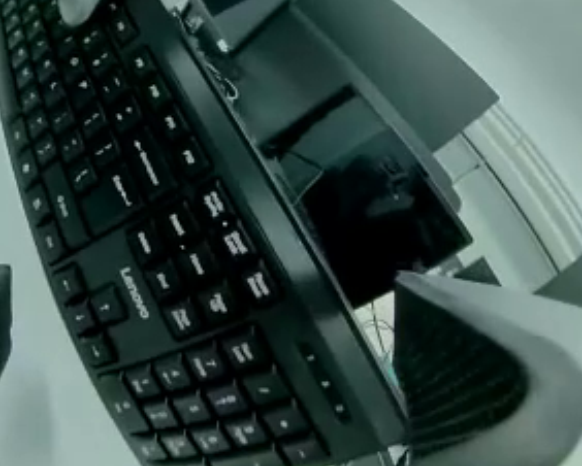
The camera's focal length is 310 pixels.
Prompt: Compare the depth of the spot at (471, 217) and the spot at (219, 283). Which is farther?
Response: The spot at (471, 217).

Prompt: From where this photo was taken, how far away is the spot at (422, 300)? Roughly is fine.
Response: 8 centimeters.

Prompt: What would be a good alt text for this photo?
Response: A tilted close view of a black Lenovo keyboard with a dark screen behind it.

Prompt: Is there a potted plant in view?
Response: No

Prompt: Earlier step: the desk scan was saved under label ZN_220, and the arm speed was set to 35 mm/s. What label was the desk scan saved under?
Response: ZN_220

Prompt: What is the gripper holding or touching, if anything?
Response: It isn't clear that it's holding anything

